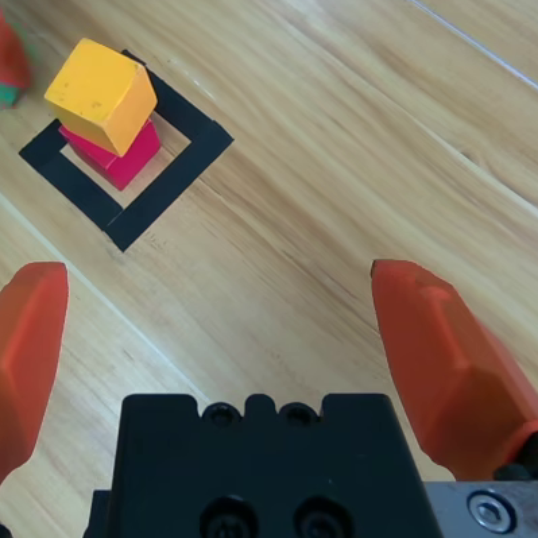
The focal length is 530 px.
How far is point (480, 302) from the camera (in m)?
0.309
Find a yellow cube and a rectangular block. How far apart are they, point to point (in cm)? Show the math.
Yellow cube: pixel (101, 96), depth ≈ 27.0 cm
Rectangular block: pixel (120, 170), depth ≈ 32.5 cm
Gap across the image ≈ 3.0 cm
Depth gap = 32.5 - 27.0 = 5.5 cm
Straight-line distance = √(gap across the image² + depth gap²) = √(3.0² + 5.5²) = 6.3 cm
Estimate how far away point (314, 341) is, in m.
0.312
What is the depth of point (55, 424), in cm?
31.4
